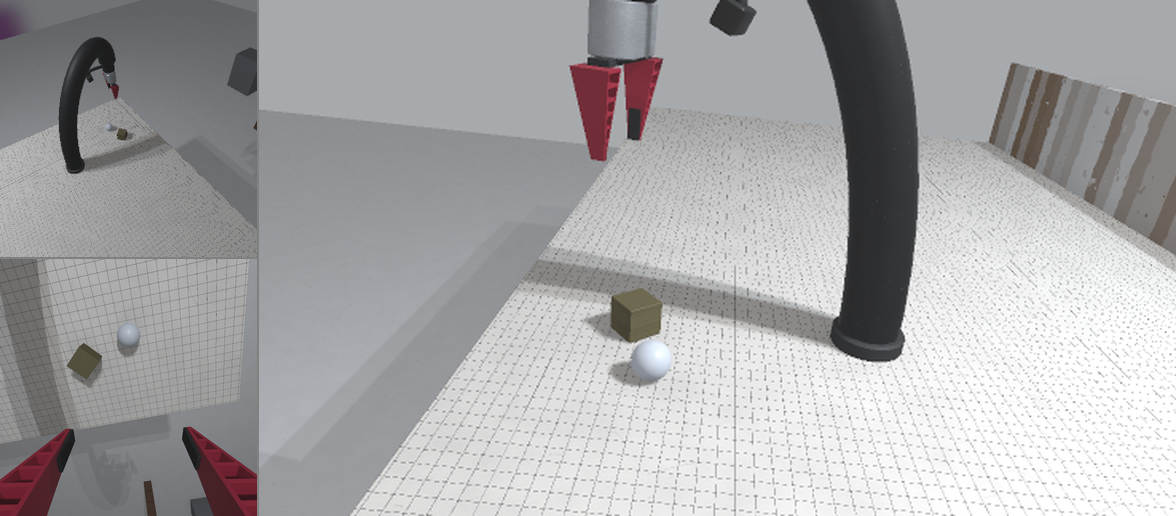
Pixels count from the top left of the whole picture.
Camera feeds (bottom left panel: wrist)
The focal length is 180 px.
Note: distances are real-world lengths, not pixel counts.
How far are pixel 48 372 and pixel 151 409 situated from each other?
0.242 meters

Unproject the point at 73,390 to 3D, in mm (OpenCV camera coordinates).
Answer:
(-122, 7, 386)

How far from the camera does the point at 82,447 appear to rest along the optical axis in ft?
5.405

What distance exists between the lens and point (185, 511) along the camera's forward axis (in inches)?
81.92

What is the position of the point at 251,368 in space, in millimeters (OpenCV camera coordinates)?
(961, -149, 1371)

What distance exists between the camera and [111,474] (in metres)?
1.798

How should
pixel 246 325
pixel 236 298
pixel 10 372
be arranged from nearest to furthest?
pixel 236 298 < pixel 10 372 < pixel 246 325

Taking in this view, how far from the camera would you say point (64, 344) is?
0.345m

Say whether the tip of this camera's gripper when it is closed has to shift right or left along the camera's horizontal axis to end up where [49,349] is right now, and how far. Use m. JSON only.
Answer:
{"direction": "left", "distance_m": 0.158}

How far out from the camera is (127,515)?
2085 millimetres

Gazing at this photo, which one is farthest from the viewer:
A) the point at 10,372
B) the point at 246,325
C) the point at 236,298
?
the point at 246,325

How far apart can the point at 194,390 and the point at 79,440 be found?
1441 millimetres

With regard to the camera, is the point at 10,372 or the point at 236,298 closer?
the point at 236,298

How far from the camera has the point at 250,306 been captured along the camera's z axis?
1.191 metres

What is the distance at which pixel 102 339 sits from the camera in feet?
1.126

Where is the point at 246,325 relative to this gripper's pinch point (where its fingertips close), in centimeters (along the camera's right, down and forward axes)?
(83.3, -47.7, 109.9)

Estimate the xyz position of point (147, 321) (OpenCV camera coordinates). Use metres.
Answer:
(0.036, -0.126, 0.332)

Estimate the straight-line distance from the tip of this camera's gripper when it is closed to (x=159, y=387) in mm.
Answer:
261

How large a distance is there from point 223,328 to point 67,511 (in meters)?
2.447

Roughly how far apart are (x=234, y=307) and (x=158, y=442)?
1.484 meters

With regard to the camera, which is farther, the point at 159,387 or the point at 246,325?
the point at 246,325

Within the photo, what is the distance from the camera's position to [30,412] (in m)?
0.407

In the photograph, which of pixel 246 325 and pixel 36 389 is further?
pixel 246 325

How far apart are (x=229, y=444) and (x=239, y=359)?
1.618m

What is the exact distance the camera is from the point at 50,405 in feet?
1.314

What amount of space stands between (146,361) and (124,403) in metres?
0.110
